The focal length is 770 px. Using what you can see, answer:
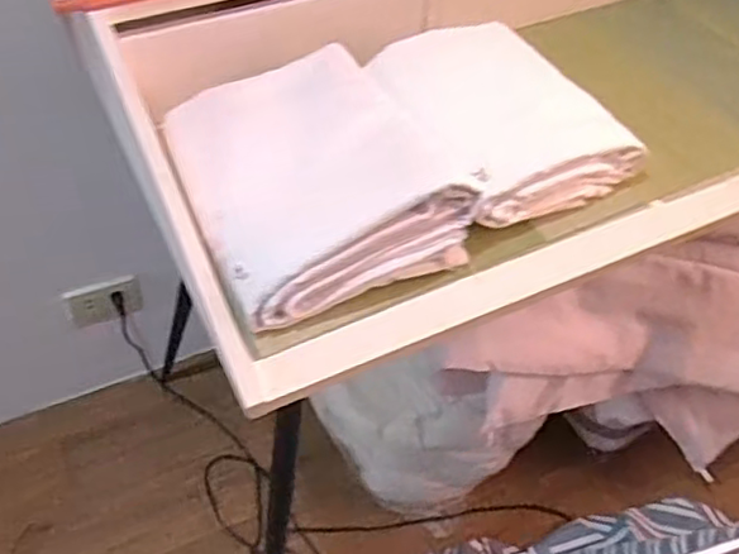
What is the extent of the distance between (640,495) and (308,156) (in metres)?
0.974

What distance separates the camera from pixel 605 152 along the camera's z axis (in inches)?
29.53

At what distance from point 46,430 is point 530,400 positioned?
0.936 meters

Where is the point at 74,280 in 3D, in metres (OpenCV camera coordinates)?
(-0.581, 0.006, 1.513)

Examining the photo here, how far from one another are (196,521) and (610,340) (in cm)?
76.0

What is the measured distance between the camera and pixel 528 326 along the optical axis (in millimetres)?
952

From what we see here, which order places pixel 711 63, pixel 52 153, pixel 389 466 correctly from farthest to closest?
pixel 52 153 → pixel 389 466 → pixel 711 63

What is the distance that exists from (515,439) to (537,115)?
66.5 centimetres

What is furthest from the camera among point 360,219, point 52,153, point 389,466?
point 52,153

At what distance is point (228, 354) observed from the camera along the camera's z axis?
645 millimetres

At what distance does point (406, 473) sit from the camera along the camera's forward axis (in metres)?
1.281

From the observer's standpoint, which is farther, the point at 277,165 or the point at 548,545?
the point at 548,545

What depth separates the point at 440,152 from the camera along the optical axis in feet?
2.406

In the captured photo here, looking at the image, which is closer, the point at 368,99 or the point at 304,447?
the point at 368,99

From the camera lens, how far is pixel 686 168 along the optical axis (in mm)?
865

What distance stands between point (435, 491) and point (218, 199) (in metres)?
0.751

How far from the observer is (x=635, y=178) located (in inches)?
31.87

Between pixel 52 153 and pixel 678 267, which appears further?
pixel 52 153

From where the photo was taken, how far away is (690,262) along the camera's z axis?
40.08 inches

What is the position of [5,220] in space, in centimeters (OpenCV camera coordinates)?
(-68.4, -10.6, 144.6)

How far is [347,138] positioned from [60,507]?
945 mm

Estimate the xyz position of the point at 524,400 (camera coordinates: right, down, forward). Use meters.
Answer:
(0.203, 0.161, 1.006)

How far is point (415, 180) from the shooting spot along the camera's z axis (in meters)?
0.724
